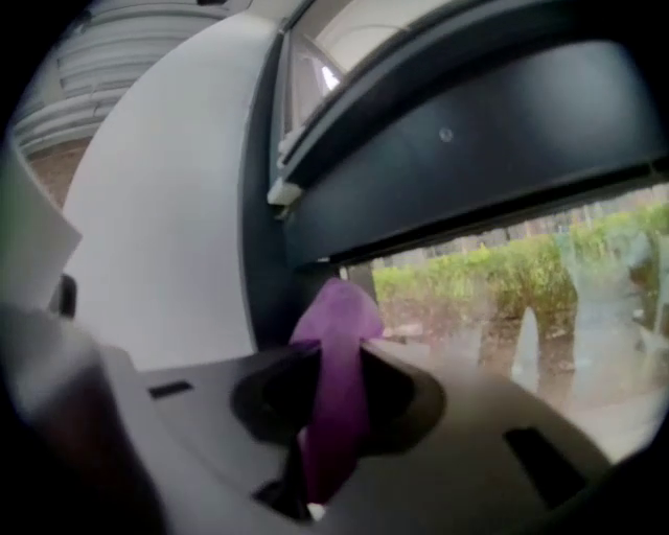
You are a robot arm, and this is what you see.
Of point (x=283, y=193) and point (x=387, y=198), which sits deeper in the scene?
Point (x=283, y=193)
Give me the depth of point (x=266, y=265). Give it in cm. No need to be exact.
15 cm
If you measured straight from point (x=284, y=260) to point (x=337, y=182) with a ruler, what would you get (cm)? No need to be exact.
10 cm
What's the distance from my viewpoint to point (x=323, y=324) (cm)? No need to be exact.
11 cm
Which object has the greater depth, point (x=328, y=140) or point (x=284, y=260)?
Point (x=284, y=260)
Point (x=323, y=324) from point (x=387, y=198), distance (cm)? No need to be exact.
9 cm
Tell me the distance from the camera to point (x=337, y=182). Give it in cm. No need to be exact.
10 cm
